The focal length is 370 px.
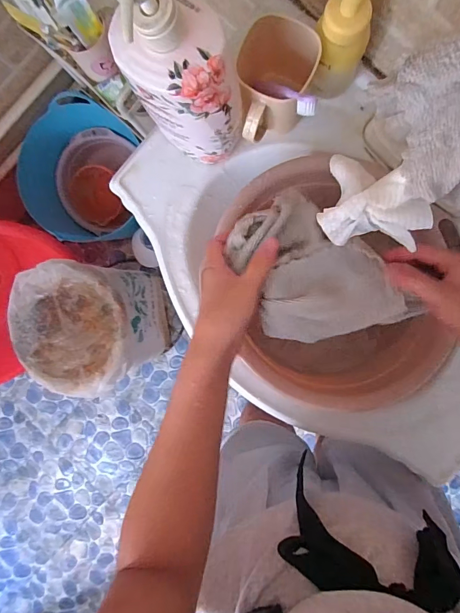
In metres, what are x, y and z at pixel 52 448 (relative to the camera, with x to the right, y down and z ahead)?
(-0.608, 0.482, 1.326)

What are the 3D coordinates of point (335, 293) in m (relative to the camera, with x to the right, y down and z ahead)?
(0.100, -0.013, 0.354)

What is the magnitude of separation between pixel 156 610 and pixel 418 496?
1.129ft

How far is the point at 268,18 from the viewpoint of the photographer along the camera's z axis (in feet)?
1.217

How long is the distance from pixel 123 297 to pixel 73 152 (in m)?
0.538

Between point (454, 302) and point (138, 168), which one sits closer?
point (454, 302)

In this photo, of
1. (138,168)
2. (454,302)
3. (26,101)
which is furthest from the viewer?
(26,101)

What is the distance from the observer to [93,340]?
861mm

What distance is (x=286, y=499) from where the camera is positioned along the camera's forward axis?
0.413 meters

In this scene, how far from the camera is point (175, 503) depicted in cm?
33.1

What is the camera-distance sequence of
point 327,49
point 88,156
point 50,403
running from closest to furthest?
point 327,49
point 88,156
point 50,403

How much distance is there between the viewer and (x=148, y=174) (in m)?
0.503

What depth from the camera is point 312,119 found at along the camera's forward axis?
0.480m

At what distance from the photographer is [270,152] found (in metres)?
0.499

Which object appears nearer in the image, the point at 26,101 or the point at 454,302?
the point at 454,302

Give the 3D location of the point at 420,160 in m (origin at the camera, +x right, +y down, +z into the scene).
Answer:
(0.118, -0.091, 0.225)

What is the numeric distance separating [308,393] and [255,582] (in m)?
0.183

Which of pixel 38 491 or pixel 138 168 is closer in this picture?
pixel 138 168

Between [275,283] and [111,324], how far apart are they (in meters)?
0.577

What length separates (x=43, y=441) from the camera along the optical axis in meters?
1.358

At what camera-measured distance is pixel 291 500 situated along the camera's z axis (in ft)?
1.336

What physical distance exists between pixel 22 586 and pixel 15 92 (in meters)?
1.625

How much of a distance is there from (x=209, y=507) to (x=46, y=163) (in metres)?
1.079
